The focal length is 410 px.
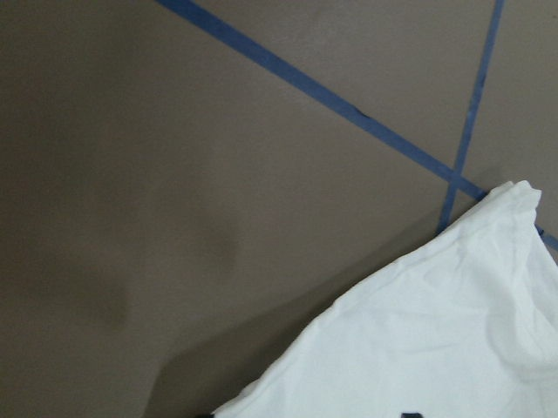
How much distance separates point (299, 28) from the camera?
0.734 ft

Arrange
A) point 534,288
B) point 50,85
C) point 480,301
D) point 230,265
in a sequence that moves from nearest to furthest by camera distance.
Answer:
point 50,85 → point 230,265 → point 480,301 → point 534,288

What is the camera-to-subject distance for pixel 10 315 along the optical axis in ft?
0.534

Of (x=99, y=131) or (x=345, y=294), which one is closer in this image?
(x=99, y=131)

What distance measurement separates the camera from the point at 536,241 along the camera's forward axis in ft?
1.086

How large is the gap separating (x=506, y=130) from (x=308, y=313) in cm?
22.2

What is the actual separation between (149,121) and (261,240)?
0.269 ft

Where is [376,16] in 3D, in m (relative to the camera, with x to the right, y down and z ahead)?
(0.060, -0.121, 0.251)

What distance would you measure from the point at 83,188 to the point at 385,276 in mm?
173

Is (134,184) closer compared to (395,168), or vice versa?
(134,184)

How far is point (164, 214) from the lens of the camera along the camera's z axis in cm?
19.2

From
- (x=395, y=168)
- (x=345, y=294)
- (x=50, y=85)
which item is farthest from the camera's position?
(x=395, y=168)

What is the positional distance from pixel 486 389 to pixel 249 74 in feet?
0.930

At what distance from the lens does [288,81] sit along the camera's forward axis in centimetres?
22.1

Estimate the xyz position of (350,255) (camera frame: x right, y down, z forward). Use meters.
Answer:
(0.044, 0.027, 0.248)

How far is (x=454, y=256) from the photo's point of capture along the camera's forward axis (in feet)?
0.908

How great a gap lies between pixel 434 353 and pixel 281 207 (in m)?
0.154

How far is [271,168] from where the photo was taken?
8.56 inches

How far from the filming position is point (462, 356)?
11.44 inches

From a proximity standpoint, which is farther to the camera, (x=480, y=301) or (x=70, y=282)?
(x=480, y=301)

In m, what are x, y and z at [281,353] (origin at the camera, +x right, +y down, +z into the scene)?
(0.001, 0.079, 0.224)

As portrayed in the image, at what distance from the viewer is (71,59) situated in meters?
0.168

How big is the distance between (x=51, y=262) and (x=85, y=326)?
0.104 feet
